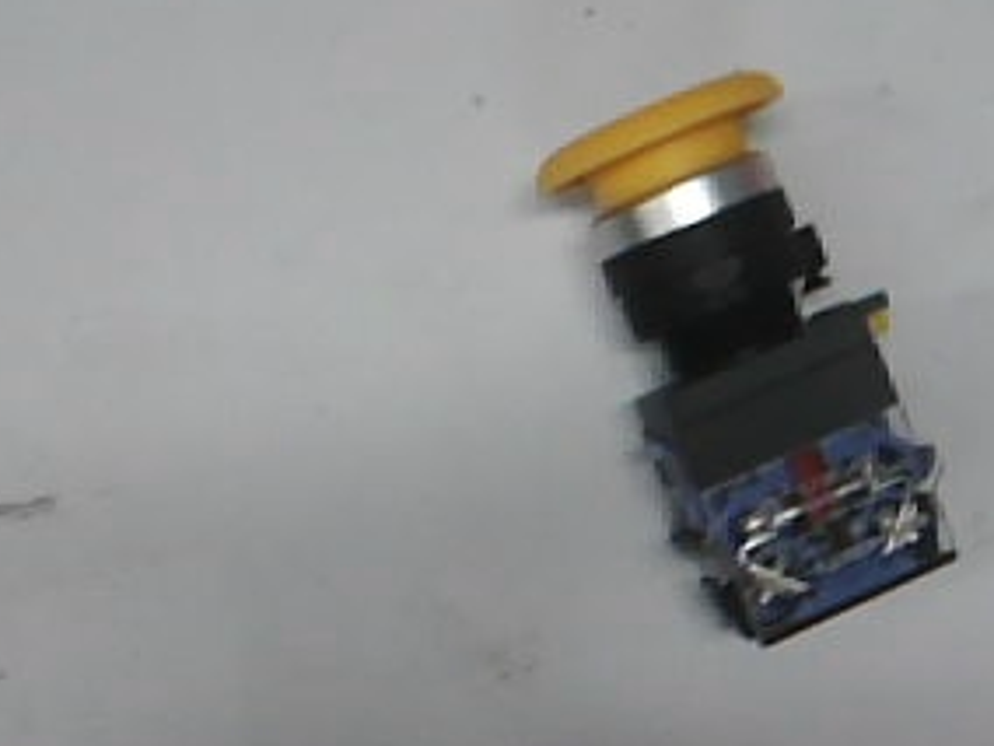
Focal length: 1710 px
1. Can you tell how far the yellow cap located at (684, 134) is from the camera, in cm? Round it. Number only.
24
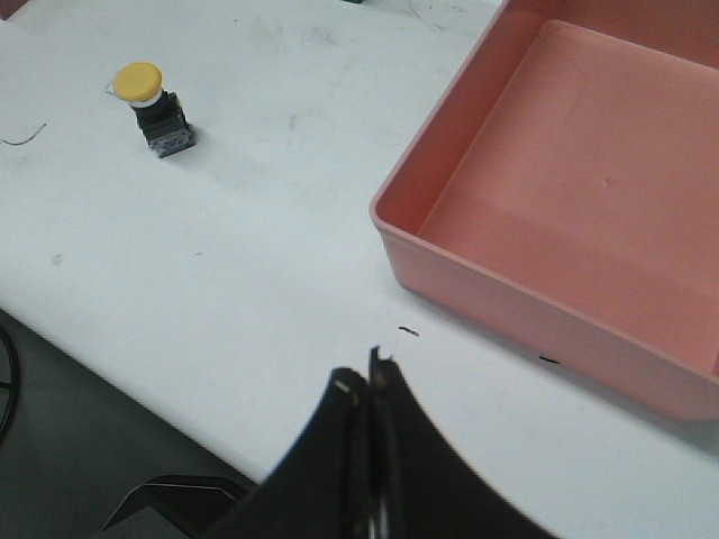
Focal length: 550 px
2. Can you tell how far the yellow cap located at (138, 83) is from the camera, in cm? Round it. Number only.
42
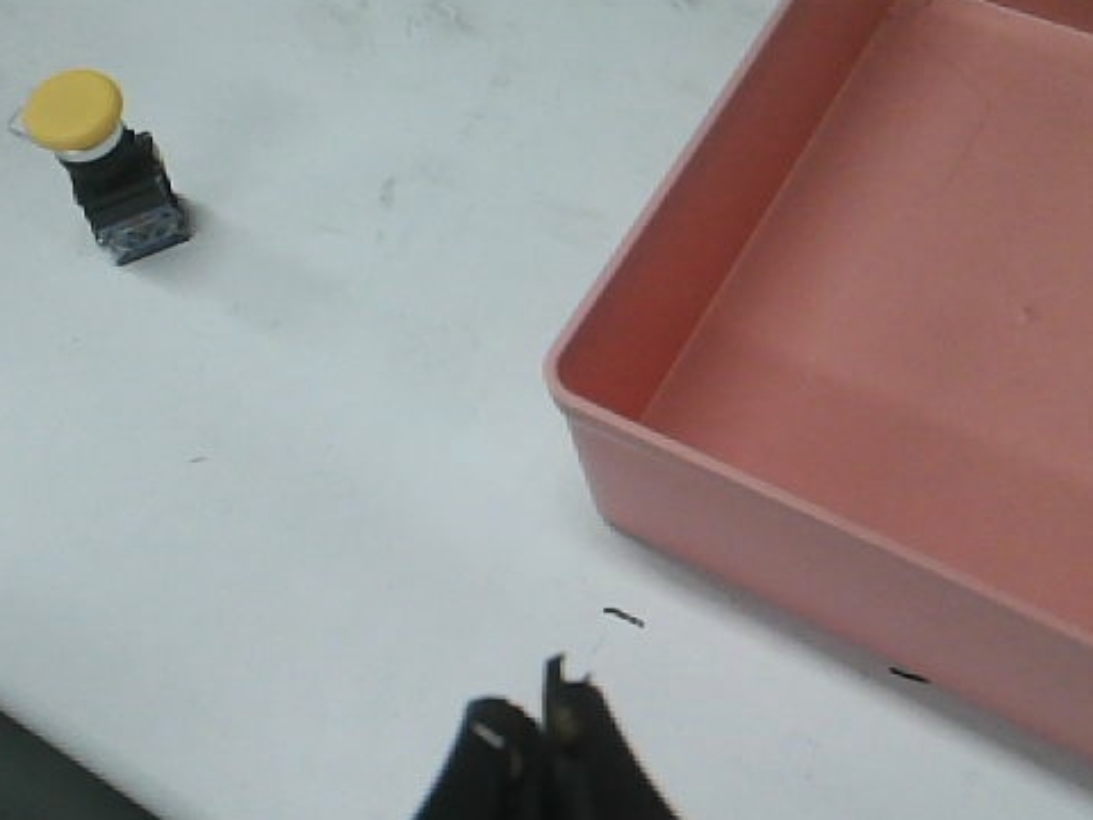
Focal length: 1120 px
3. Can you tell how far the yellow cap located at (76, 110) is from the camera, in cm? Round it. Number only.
42
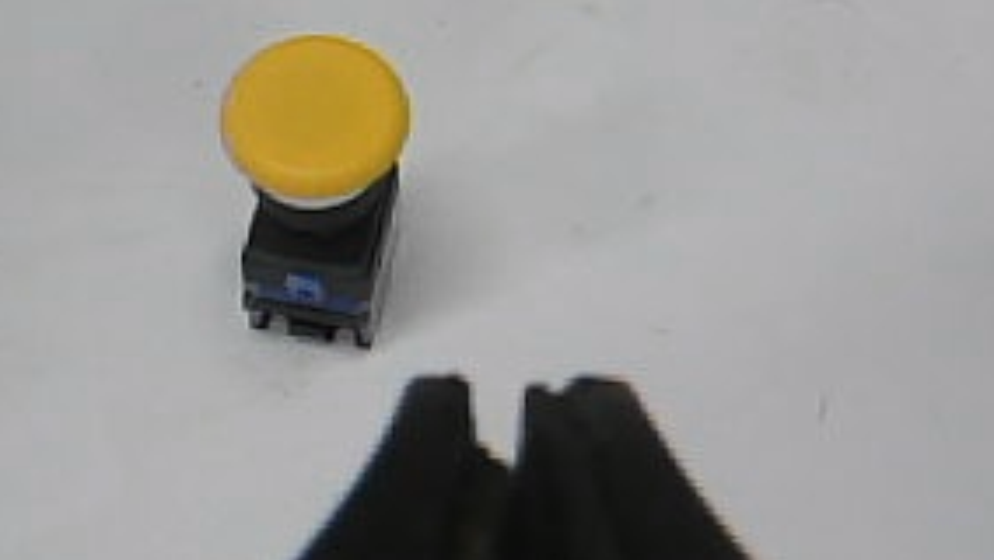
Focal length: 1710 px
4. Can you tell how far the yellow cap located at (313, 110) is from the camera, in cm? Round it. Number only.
34
